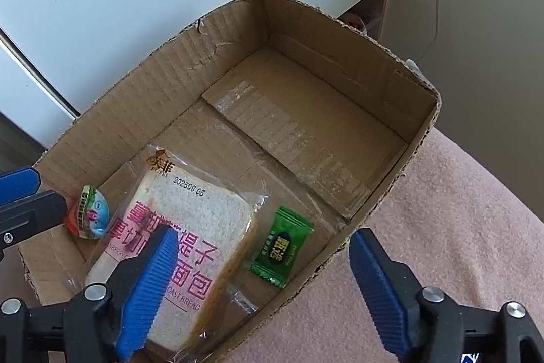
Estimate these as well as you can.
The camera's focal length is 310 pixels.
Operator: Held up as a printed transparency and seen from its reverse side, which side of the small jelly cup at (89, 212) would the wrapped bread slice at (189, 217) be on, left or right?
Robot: left
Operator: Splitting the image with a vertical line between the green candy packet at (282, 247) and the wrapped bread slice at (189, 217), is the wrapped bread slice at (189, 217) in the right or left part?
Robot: left
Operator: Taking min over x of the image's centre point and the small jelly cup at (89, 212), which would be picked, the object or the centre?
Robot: the object
